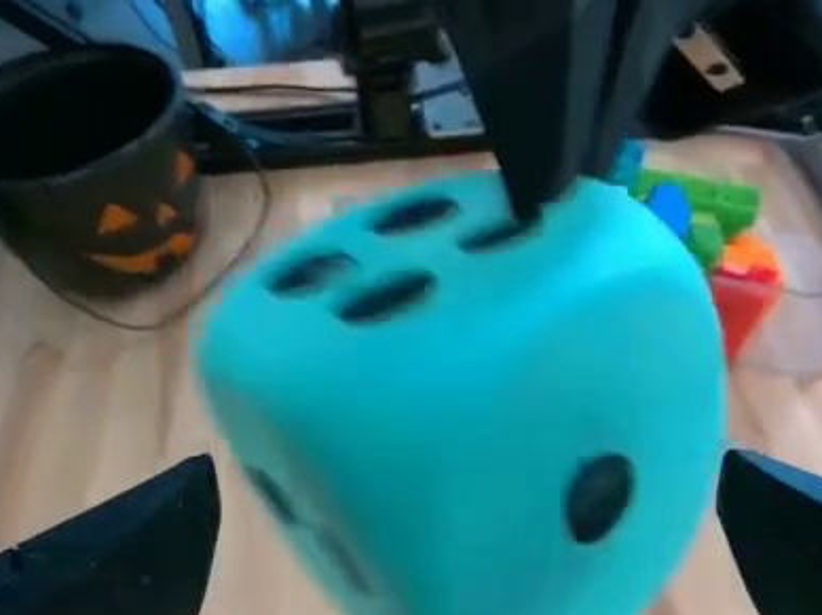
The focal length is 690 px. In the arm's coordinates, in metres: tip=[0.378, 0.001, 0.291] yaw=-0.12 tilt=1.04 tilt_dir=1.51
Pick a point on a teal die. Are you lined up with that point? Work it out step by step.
Teal die: pixel (459, 358)
Spot straight below the gripper: (488, 491)
Error right in the picture ~ -0.004 m
Error up in the picture ~ 0.013 m
Picture right, in the arm's axes = (cos(yaw), sin(yaw)) = (cos(-0.12), sin(-0.12)) = (0.993, -0.120)
Picture up, in the arm's axes = (-sin(yaw), cos(yaw)) = (0.120, 0.993)
Move = error right * picture right + error up * picture up = -0.004 * (0.993, -0.120) + 0.013 * (0.120, 0.993) = (-0.002, 0.013) m
Goal = tip + move = (0.378, 0.001) + (-0.002, 0.013) = (0.376, 0.014) m
Distance to move = sqrt((-0.002)**2 + 0.013**2) = 0.013 m
Lined up (within 0.02 m)? 0.013 < 0.02, so yes
